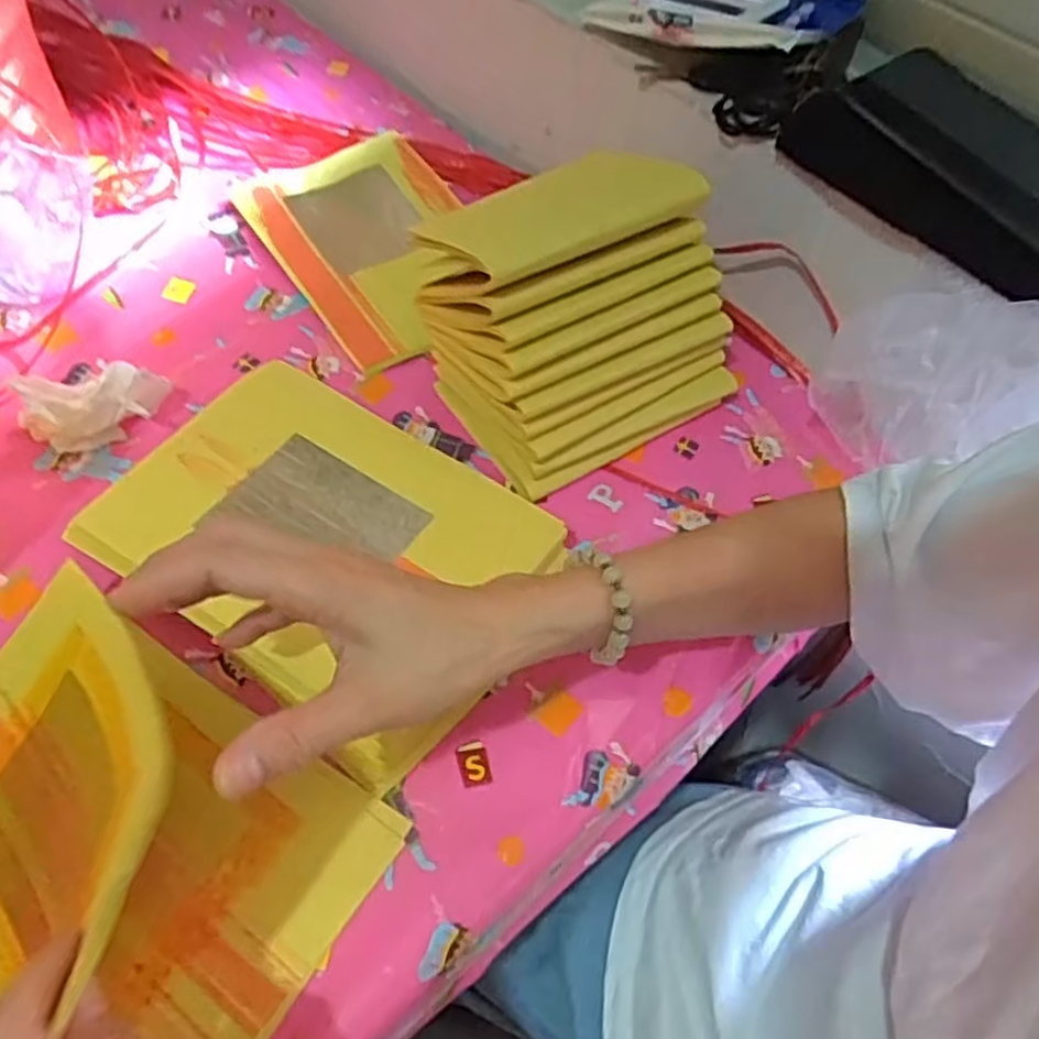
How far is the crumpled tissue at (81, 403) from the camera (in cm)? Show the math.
Edges: (19, 410), (172, 387)
Physical size ~ 10.0 cm
Size in the image = sqrt((172 - 19)**2 + (410 - 387)**2) = 155 px
Focal length ~ 780 px
Distance = focal length * physical size / size in the image = 780 * 10.0 / 155 = 50.3 cm
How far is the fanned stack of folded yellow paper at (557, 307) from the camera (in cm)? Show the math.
Edges: (437, 390), (718, 272)
Physical size ~ 20.0 cm
Size in the image = sqrt((718 - 437)**2 + (390 - 272)**2) = 305 px
Distance = focal length * physical size / size in the image = 780 * 20.0 / 305 = 51.1 cm
